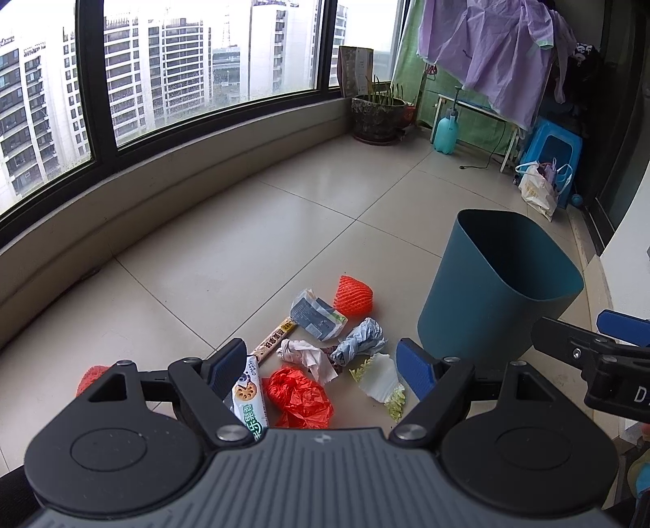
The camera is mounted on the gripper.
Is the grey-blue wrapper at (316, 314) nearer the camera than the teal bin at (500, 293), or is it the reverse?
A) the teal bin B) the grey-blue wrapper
A

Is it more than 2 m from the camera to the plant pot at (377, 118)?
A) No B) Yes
A

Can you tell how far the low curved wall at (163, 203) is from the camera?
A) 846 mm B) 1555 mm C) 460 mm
A

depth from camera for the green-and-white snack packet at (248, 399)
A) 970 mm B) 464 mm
B

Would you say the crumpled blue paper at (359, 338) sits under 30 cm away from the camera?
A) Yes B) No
B

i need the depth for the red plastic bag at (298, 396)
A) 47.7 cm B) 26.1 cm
A

